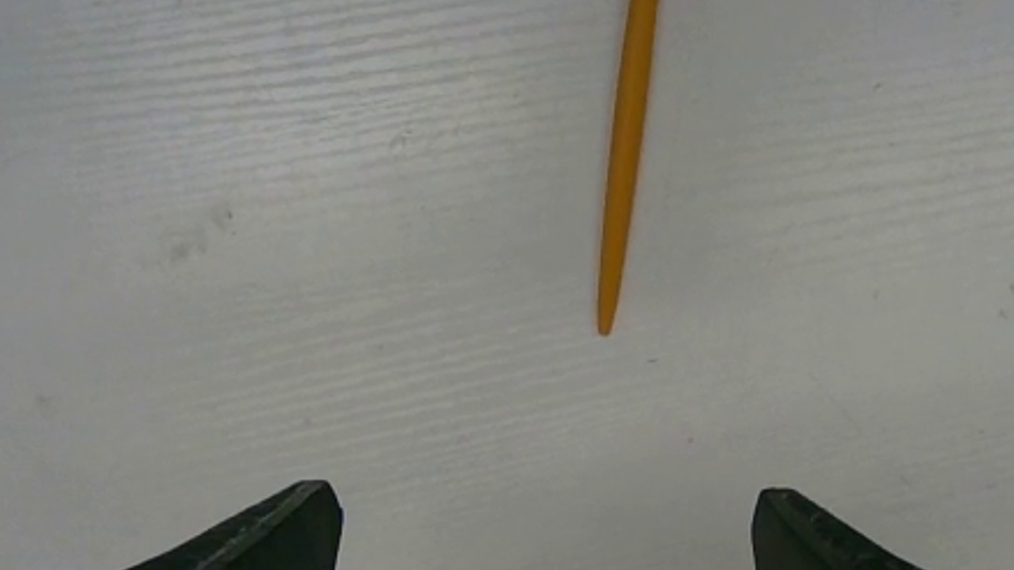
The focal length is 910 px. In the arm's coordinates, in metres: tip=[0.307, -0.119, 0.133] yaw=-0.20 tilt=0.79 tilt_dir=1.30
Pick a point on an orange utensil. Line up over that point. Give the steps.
Orange utensil: at (640, 65)
Spot straight below the gripper: (529, 422)
Offset right in the picture ≈ 0.031 m
Offset up in the picture ≈ 0.100 m
Picture right, in the arm's axes = (cos(yaw), sin(yaw)) = (cos(-0.20), sin(-0.20)) = (0.980, -0.199)
Picture up, in the arm's axes = (-sin(yaw), cos(yaw)) = (0.199, 0.980)
Move = offset right × picture right + offset up × picture up = 0.031 × (0.980, -0.199) + 0.100 × (0.199, 0.980) = (0.050, 0.092) m
Target = tip + move = (0.307, -0.119) + (0.050, 0.092) = (0.357, -0.027) m
Distance to move = √(0.050² + 0.092²) = 0.105 m
Lined up already (within 0.02 m)? 0.105 ≥ 0.02, so no
